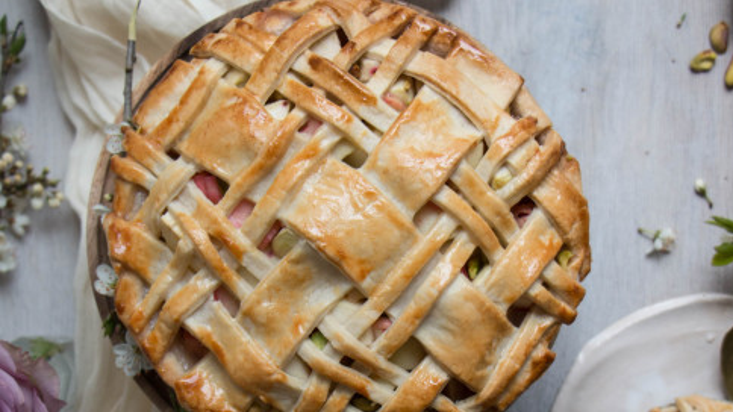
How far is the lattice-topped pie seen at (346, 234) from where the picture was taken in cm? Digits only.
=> 63.2
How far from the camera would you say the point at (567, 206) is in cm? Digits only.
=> 66.3
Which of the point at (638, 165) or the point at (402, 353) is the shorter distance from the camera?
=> point at (402, 353)
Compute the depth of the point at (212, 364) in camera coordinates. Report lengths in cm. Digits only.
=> 65.1
